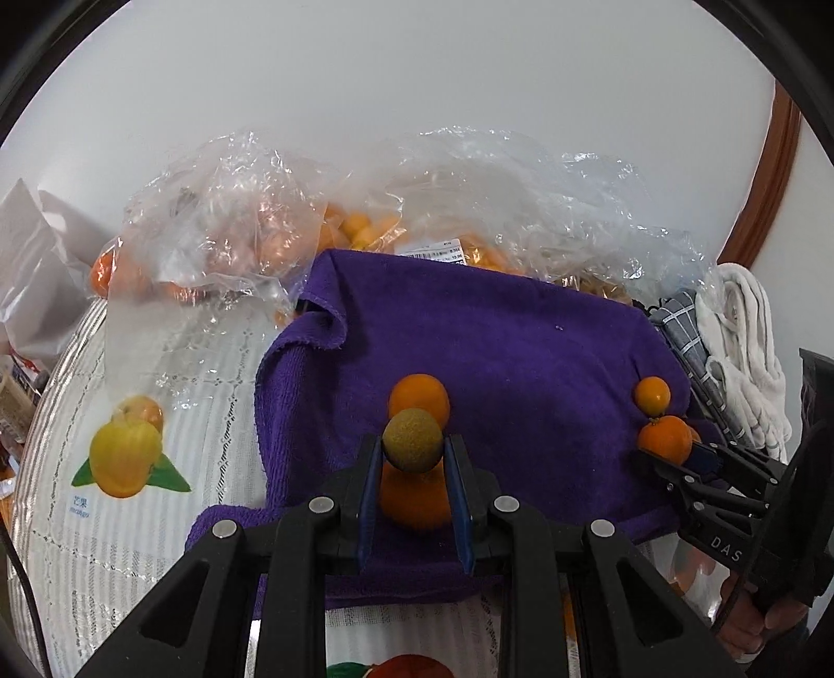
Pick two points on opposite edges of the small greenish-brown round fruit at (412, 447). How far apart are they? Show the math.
Real size ≈ 2.4 cm
Edge pixels: (412, 408), (412, 473)
Size in the image = 473 - 408 = 65 px
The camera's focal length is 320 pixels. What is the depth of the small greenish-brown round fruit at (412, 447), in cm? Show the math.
Depth = focal length × real size / size in the image = 320 × 2.4 / 65 = 11.8 cm
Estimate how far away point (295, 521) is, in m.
0.068
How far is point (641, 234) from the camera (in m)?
0.263
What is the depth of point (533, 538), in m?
0.063
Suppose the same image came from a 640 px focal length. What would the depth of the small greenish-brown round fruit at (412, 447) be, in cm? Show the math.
Depth = focal length × real size / size in the image = 640 × 2.4 / 65 = 23.6 cm
